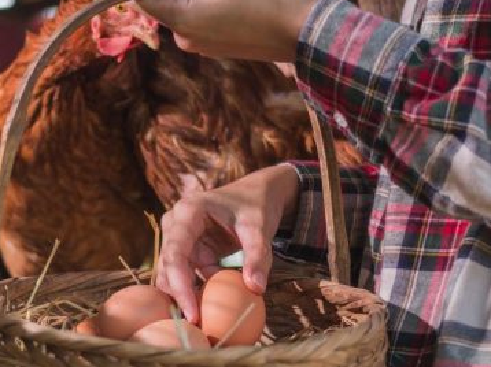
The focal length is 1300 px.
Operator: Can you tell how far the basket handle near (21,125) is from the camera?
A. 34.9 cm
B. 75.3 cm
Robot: B. 75.3 cm
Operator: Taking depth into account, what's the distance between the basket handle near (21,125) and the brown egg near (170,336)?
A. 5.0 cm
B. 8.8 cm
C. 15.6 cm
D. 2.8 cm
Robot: C. 15.6 cm
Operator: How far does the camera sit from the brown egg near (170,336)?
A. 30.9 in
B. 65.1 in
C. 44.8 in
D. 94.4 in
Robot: A. 30.9 in
